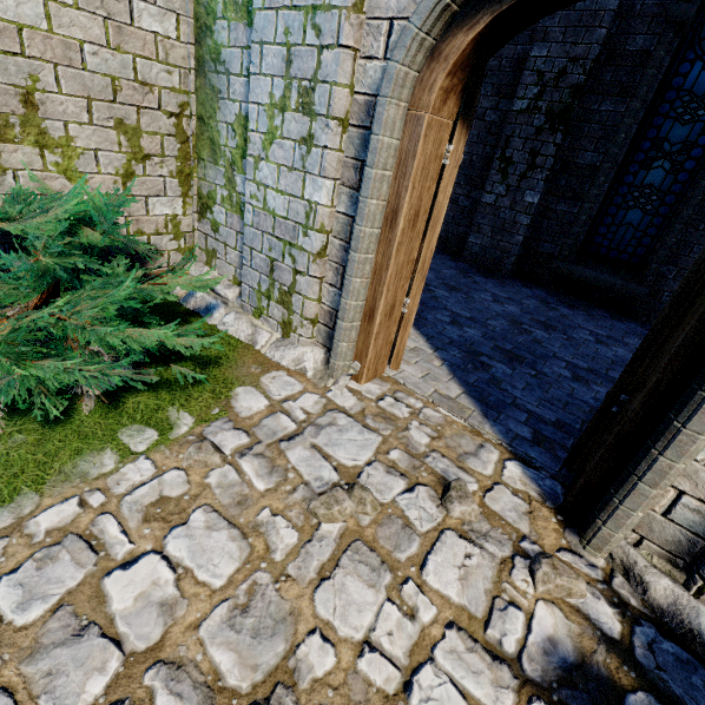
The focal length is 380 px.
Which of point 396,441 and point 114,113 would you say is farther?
point 114,113

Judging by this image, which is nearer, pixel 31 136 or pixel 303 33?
pixel 303 33

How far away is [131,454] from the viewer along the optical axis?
2.38 metres

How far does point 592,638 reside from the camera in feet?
6.04

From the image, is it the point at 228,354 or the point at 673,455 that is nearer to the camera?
the point at 673,455

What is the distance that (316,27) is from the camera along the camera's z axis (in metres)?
2.40

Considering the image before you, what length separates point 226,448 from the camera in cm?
251

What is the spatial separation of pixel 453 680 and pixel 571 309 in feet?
19.7

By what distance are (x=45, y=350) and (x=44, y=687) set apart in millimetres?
1419

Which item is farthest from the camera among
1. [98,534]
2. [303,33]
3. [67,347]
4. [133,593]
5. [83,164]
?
[83,164]

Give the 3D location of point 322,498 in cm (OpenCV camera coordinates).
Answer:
(-18, 85, 221)

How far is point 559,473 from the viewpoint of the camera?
2775 millimetres

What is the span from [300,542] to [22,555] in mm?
1378

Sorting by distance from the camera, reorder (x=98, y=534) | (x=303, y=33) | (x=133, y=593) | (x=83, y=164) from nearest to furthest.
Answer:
(x=133, y=593) → (x=98, y=534) → (x=303, y=33) → (x=83, y=164)

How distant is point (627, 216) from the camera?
654cm

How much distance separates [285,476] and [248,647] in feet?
2.90

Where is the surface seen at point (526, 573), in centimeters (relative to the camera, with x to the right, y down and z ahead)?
(94, 120, 206)

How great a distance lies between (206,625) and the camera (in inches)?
68.5

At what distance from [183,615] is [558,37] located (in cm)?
834

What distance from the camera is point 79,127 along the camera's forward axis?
3.11 m

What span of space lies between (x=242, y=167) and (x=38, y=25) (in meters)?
1.62

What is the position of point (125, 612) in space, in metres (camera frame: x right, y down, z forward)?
(-1.06, 1.21, 1.73)

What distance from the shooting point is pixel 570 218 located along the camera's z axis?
669 centimetres
